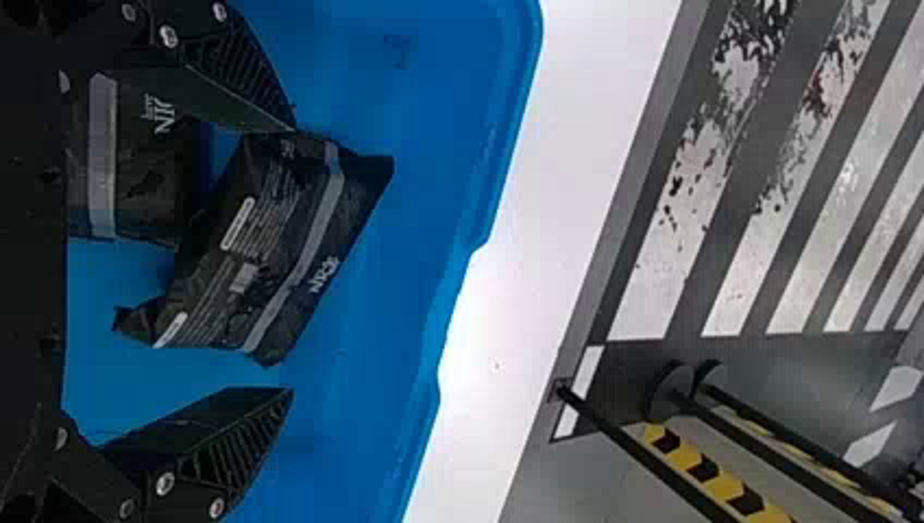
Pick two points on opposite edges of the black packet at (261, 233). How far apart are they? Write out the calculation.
Actual size: about 11.4 cm
Opposite edges: (195, 348), (317, 139)
Apparent size = sqrt((317 - 195)^2 + (348 - 139)^2) = 242 px
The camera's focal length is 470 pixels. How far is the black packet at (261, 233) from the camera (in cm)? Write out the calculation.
Depth = focal length * actual size / apparent size = 470 * 11.4 / 242 = 22.1 cm
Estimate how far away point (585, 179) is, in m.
0.36
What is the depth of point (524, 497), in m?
1.93
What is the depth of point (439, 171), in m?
0.24
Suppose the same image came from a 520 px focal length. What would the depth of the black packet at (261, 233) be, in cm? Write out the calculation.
Depth = focal length * actual size / apparent size = 520 * 11.4 / 242 = 24.5 cm
